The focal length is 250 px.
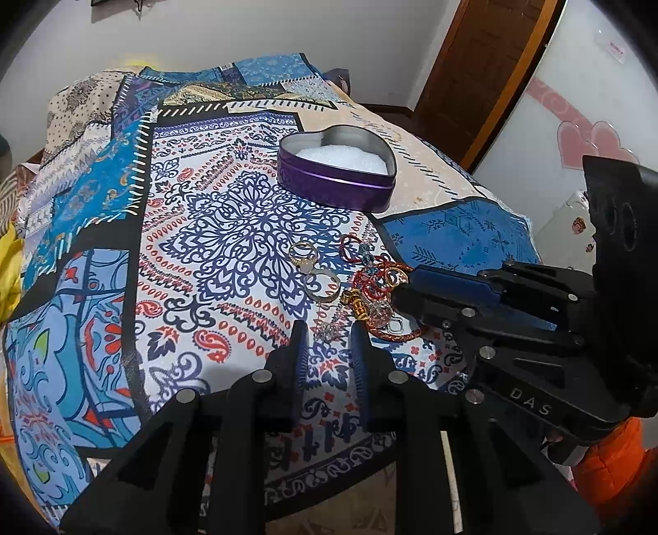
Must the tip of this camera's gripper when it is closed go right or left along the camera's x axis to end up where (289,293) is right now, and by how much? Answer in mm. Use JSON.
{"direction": "left", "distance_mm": 22}

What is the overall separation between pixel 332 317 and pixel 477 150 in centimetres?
122.4

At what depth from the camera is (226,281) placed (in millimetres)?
130

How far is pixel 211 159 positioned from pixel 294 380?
0.663 feet

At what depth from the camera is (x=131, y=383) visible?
7.0 centimetres

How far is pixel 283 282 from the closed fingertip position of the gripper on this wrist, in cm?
3.9

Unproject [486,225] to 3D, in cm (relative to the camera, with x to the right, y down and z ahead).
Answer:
(14.2, -3.7, 19.6)

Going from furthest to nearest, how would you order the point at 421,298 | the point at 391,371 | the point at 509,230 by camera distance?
the point at 509,230, the point at 421,298, the point at 391,371

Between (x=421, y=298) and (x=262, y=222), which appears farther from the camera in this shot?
(x=262, y=222)

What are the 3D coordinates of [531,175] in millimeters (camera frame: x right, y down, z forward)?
(880, -391, 789)

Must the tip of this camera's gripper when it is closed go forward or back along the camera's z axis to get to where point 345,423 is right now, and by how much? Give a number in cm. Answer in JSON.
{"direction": "back", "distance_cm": 3.3}

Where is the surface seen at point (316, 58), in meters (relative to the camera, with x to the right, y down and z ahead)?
(-0.081, -1.270, 1.169)

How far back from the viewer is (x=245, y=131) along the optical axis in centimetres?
22.2

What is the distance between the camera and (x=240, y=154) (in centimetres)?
20.9

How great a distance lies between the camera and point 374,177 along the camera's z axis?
171 millimetres

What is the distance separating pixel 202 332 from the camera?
0.321ft

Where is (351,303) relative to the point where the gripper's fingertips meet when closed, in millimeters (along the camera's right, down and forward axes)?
(13, -13, 16)

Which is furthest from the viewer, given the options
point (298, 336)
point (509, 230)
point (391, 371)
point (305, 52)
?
point (305, 52)

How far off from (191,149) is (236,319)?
183 millimetres

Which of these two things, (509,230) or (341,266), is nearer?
(341,266)

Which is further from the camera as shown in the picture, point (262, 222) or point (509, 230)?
point (509, 230)

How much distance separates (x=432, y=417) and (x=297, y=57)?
83.3 centimetres

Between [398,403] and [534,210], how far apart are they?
3.959ft

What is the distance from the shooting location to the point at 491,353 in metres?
0.08

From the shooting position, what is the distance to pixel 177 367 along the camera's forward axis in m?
0.08

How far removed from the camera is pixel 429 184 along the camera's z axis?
0.23 metres

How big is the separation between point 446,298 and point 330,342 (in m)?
0.06
